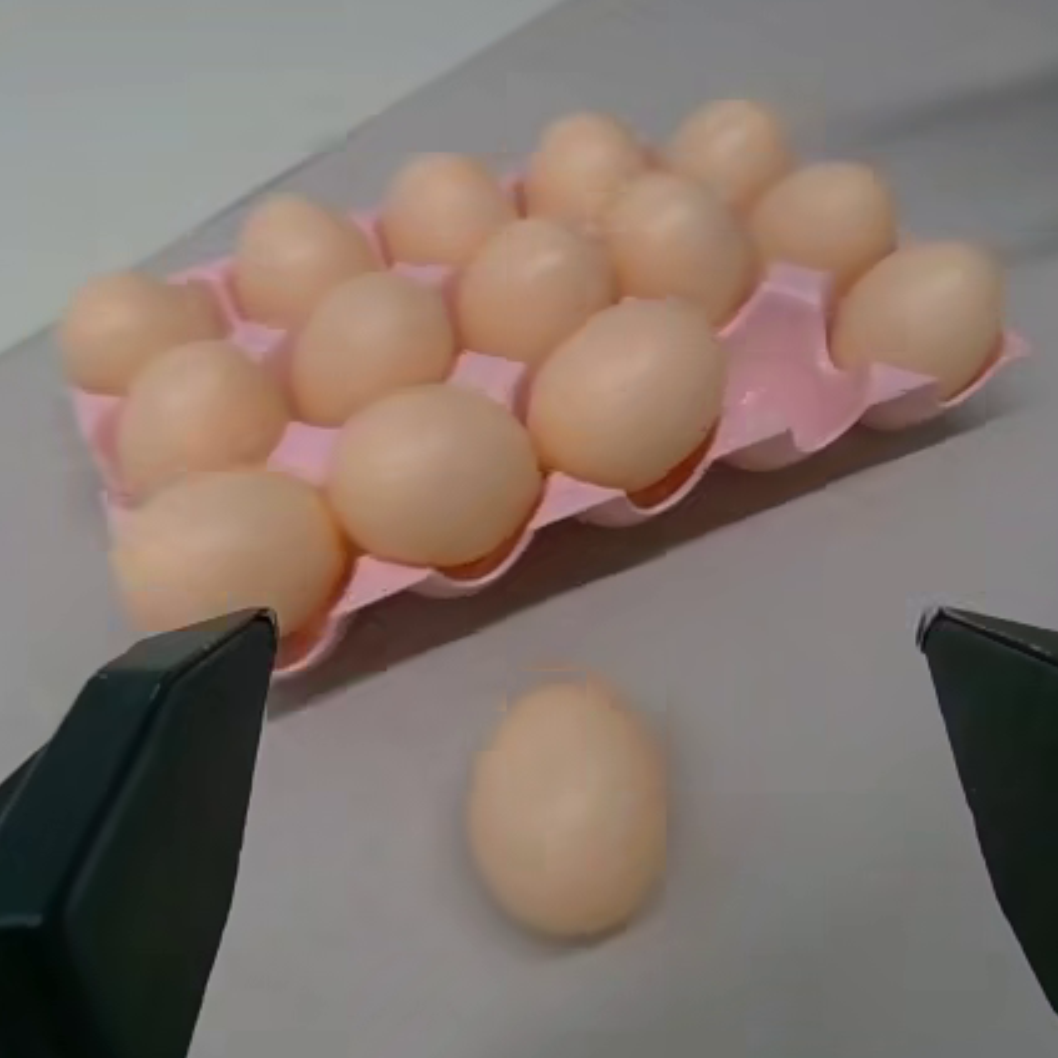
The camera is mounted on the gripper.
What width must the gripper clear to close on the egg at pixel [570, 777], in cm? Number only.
3.5
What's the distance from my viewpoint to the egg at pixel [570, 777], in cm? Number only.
16.5
